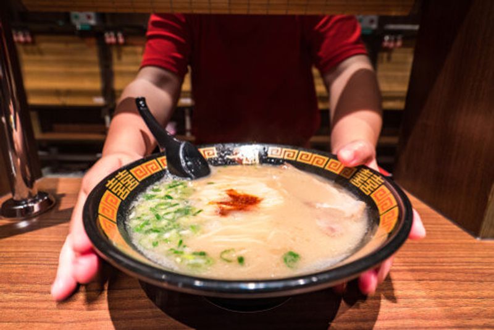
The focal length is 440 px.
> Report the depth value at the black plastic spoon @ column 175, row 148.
The black plastic spoon @ column 175, row 148 lies at roughly 41.7 cm from the camera.
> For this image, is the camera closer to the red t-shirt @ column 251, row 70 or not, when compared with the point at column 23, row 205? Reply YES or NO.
NO.
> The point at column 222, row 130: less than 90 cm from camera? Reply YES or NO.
YES.
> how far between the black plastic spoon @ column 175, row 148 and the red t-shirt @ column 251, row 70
The segment joining the black plastic spoon @ column 175, row 148 and the red t-shirt @ column 251, row 70 has a length of 25.9 cm.
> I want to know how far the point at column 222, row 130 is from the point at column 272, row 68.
Taking depth into account, the point at column 222, row 130 and the point at column 272, row 68 are 12.0 cm apart.
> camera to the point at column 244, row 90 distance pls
The distance from the camera to the point at column 244, row 90 is 64.2 cm.
